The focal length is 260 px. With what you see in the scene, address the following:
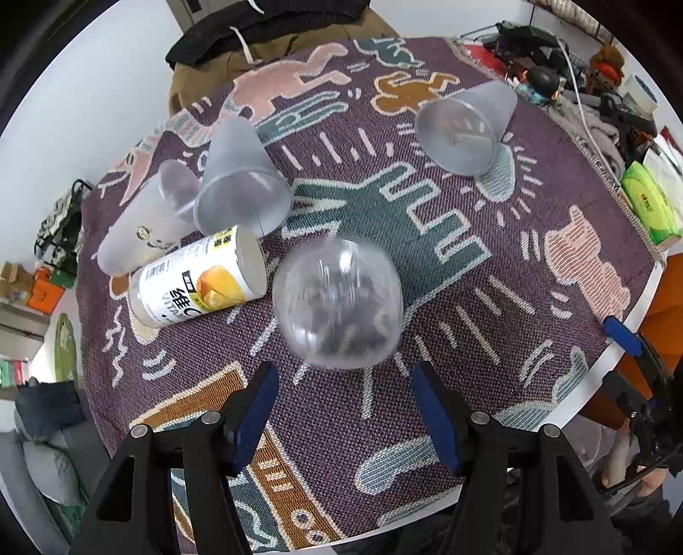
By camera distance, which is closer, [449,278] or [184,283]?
[184,283]

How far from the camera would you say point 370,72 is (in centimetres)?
31.0

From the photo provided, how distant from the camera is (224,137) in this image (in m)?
0.21

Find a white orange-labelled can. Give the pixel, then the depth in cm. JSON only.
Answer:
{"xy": [199, 281], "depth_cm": 17.4}

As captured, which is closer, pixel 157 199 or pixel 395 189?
pixel 157 199

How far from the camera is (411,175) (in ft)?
0.80

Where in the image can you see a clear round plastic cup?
(338,303)

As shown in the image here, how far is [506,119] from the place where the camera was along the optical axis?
22.2 cm

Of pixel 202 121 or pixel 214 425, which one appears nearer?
pixel 214 425

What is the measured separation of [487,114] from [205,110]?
0.40 m

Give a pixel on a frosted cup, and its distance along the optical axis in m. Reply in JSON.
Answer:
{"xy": [465, 128], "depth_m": 0.187}

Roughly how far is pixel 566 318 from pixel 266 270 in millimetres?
296

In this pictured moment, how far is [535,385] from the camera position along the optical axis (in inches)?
7.06

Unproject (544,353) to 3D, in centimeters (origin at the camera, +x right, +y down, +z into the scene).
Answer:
(18.4, 5.2, 18.5)

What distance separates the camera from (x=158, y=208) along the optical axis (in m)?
0.19

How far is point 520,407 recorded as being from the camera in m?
0.18

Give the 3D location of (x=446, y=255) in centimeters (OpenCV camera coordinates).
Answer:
(9.1, -3.6, 21.9)

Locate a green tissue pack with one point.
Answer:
(649, 205)

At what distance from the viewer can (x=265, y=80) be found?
0.30 m

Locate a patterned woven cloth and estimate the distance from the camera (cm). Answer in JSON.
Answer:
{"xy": [491, 273], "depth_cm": 20.9}

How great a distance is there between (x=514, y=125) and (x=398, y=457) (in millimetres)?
431

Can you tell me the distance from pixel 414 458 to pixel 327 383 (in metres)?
0.10
